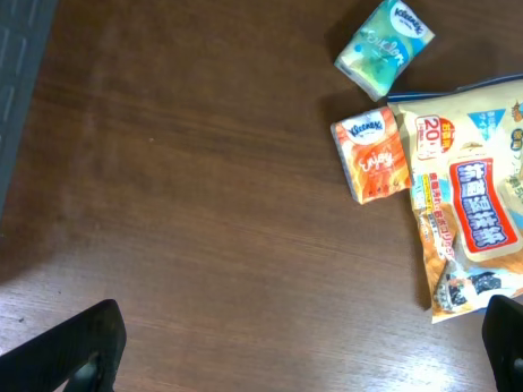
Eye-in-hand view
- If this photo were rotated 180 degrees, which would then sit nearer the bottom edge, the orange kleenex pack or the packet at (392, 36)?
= the packet
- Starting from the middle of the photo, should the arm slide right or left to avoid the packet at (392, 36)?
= left
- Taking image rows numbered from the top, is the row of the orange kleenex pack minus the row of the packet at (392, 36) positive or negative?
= positive
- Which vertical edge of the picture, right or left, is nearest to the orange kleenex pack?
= right
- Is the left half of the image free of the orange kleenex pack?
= yes
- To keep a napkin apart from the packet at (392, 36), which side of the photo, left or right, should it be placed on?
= left
